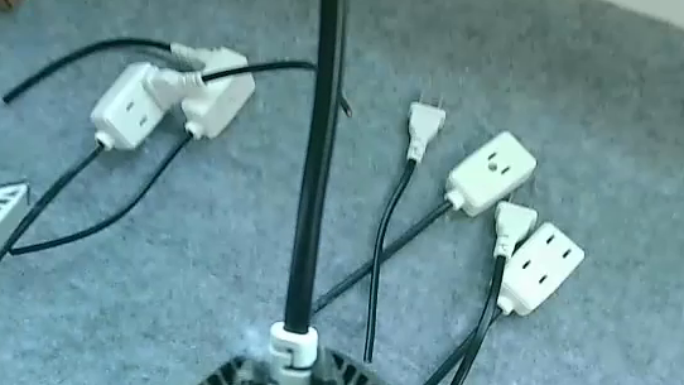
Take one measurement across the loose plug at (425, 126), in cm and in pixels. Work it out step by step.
Real size ≈ 3.3 cm
Edges: (423, 157), (427, 104)
Apparent size = √((427 - 423)² + (157 - 104)²) = 53 px
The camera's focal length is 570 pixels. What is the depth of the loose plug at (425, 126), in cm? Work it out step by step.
Depth = focal length × real size / apparent size = 570 × 3.3 / 53 = 35.5 cm
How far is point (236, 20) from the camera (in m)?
0.396
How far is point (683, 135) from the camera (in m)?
0.368
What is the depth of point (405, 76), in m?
0.382
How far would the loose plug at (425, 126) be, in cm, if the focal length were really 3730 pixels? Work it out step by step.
Depth = focal length × real size / apparent size = 3730 × 3.3 / 53 = 232.2 cm
